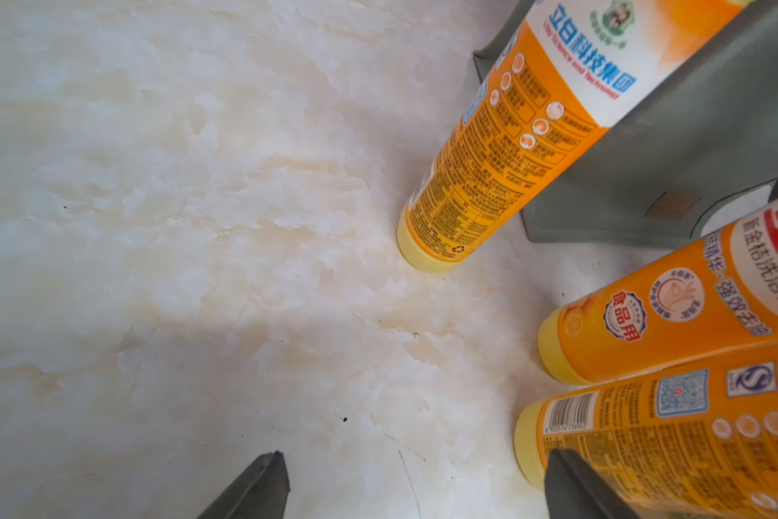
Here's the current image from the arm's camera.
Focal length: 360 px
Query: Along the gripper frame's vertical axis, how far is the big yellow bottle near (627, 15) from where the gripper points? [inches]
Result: 4.0 in up
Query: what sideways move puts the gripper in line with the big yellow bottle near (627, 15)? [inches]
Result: 2.5 in right
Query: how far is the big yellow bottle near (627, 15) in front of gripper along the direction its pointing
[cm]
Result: 6.6 cm
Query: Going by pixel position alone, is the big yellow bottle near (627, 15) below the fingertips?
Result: no
